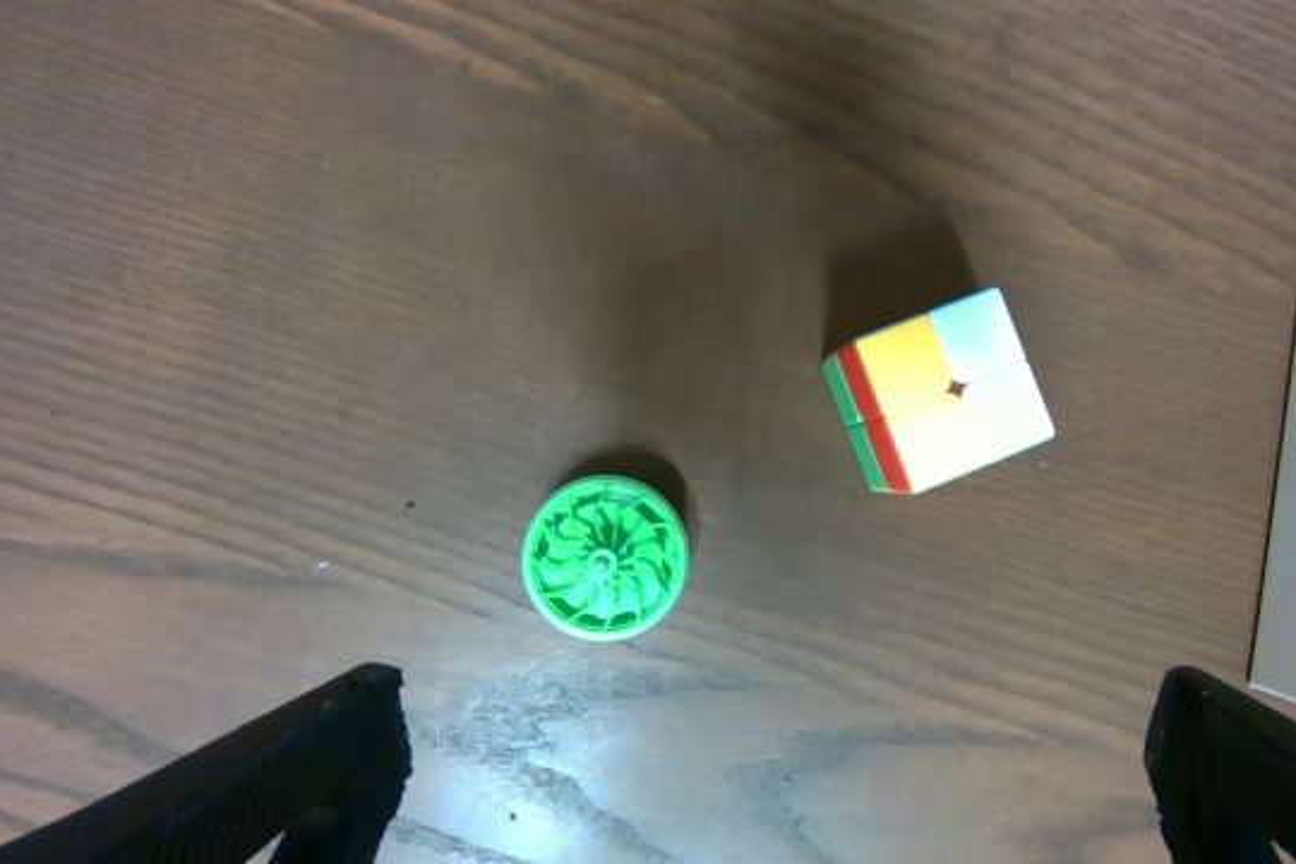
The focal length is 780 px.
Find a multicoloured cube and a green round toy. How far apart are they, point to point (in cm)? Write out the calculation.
Multicoloured cube: at (934, 387), depth ≈ 23.2 cm
Green round toy: at (603, 553), depth ≈ 24.1 cm
Difference in the image plane ≈ 11.2 cm
Depth difference = 24.1 − 23.2 = 0.9 cm
Total distance = √(difference in the image plane² + depth difference²) = √(11.2² + 0.9²) = 11.2 cm
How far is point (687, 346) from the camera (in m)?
0.275
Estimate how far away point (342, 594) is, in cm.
25.6
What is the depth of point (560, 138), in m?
0.273
